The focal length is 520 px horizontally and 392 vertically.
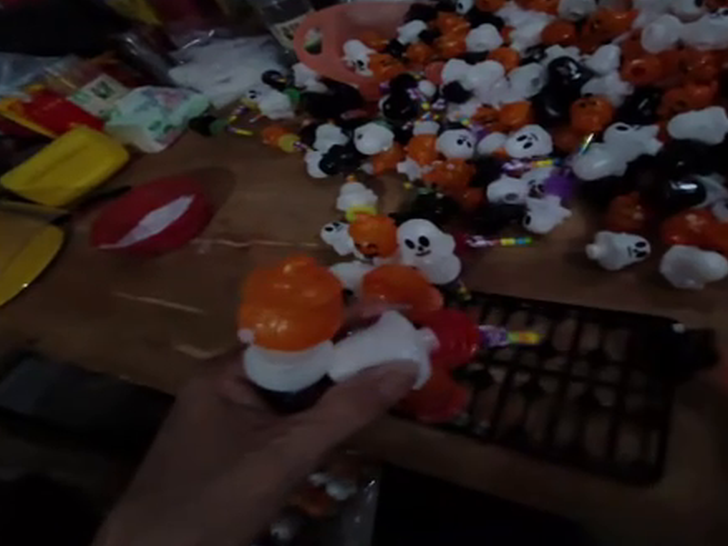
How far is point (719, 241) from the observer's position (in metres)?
0.329

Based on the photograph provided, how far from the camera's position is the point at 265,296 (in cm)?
18.0

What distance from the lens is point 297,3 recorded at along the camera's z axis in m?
0.743

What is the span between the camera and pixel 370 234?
0.363 metres

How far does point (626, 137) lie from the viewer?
14.10 inches

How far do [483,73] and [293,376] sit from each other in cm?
40.4

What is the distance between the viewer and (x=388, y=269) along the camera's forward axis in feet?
1.037

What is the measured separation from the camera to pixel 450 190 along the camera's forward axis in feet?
1.515

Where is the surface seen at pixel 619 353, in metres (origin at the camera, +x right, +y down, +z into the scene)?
(0.172, 0.072, 0.344)

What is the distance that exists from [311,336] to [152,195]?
2.111 feet

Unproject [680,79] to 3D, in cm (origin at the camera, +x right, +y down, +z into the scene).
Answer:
(26.1, -20.9, 36.5)

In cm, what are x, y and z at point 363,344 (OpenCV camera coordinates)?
(0.2, 3.6, 21.8)

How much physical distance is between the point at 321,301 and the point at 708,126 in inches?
13.44

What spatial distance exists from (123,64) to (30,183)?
0.419 metres

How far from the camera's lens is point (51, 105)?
0.956m

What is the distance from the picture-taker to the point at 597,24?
0.404m
